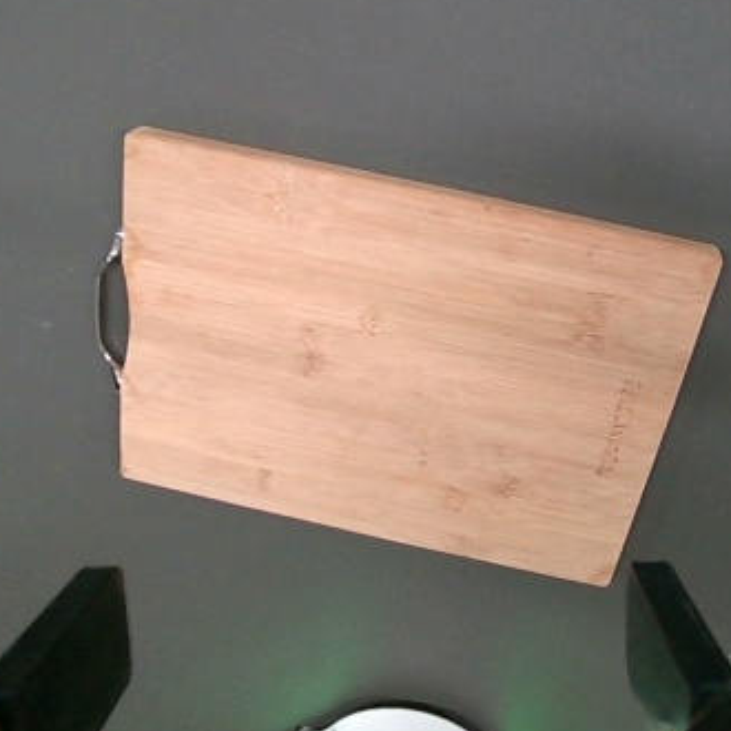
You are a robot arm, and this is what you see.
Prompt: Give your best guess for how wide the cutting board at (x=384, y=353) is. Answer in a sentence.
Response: The cutting board at (x=384, y=353) has a width of 12.8 in.

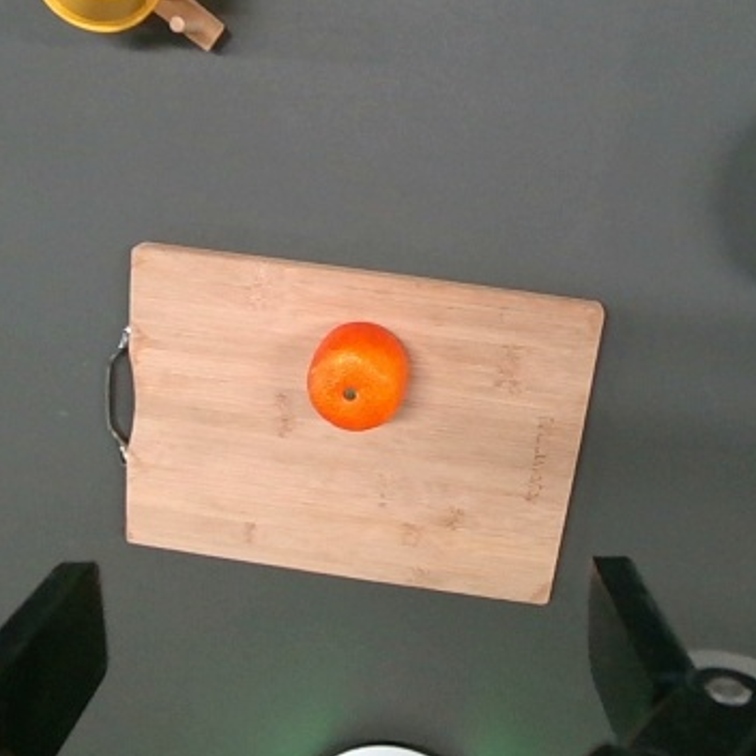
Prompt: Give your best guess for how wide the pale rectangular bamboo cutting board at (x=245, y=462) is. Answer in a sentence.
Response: The pale rectangular bamboo cutting board at (x=245, y=462) has a width of 12.9 in.

